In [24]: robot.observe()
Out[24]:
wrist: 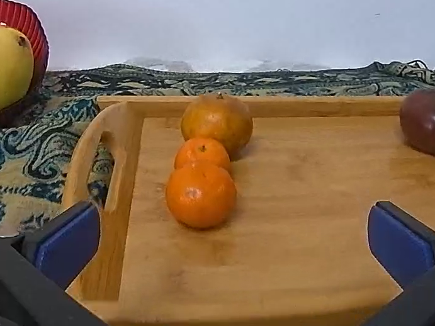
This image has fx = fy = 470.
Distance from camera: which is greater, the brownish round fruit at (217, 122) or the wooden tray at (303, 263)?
brownish round fruit
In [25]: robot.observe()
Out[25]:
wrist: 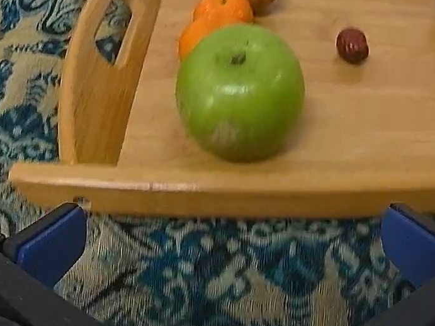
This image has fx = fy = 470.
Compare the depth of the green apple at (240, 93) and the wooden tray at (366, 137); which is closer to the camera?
green apple
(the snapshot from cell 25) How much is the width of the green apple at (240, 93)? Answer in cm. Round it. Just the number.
6
